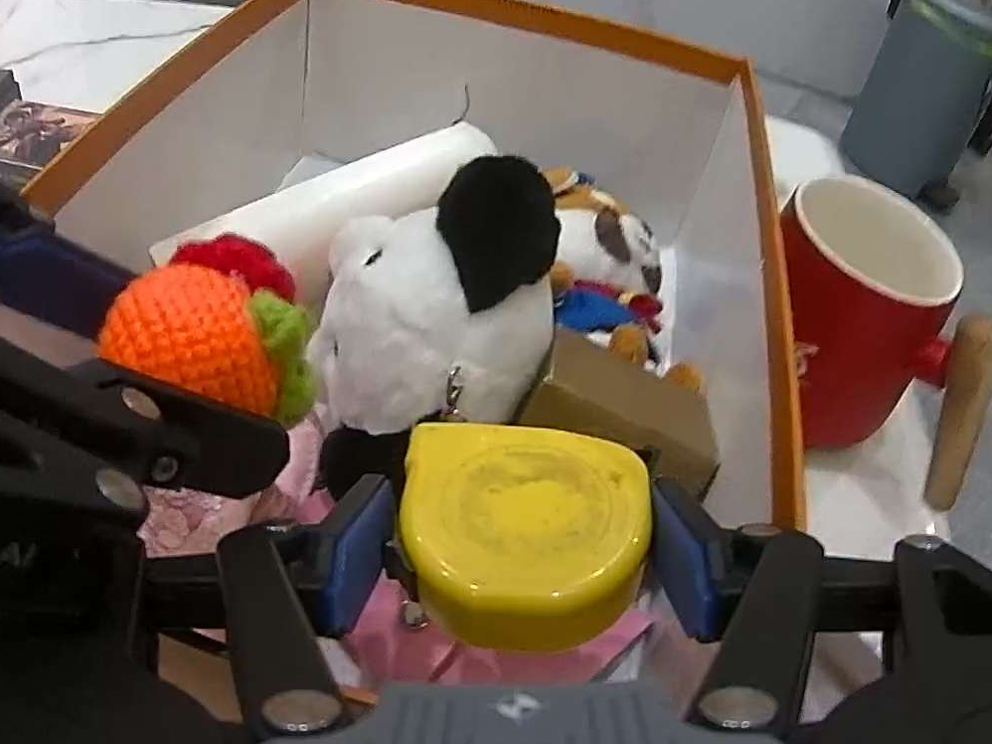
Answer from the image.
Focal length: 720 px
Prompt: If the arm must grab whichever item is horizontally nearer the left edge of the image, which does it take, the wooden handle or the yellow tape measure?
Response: the yellow tape measure

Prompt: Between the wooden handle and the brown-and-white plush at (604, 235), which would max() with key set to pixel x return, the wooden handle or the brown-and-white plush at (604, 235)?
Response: the wooden handle

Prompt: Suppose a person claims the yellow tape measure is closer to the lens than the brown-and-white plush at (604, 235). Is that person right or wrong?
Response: right

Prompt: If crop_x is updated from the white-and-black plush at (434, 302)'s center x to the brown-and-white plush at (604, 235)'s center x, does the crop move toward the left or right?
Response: right

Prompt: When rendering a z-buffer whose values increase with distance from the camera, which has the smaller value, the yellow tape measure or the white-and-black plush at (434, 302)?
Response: the yellow tape measure

